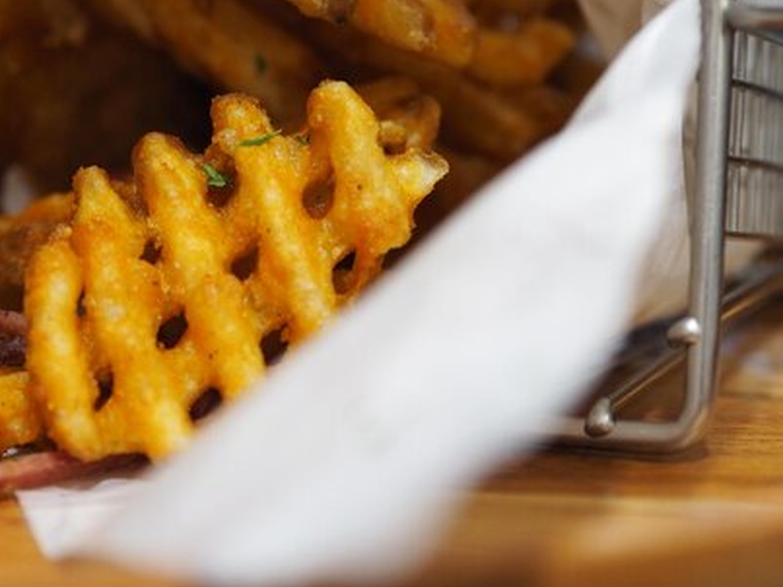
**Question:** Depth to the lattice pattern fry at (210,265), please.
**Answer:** ~26.4 cm

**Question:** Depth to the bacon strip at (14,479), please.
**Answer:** ~25.8 cm

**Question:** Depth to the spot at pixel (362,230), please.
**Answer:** ~26.6 cm

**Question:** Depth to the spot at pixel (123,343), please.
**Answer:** ~25.7 cm

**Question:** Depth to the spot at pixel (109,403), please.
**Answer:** ~25.7 cm

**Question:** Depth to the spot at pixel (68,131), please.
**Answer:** ~35.1 cm

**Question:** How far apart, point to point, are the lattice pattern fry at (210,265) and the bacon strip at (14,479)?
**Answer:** ~3.3 cm

